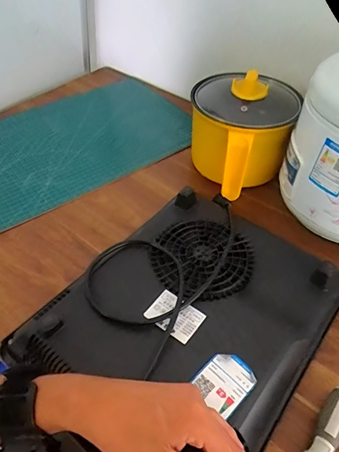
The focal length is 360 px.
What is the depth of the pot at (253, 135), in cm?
57.1
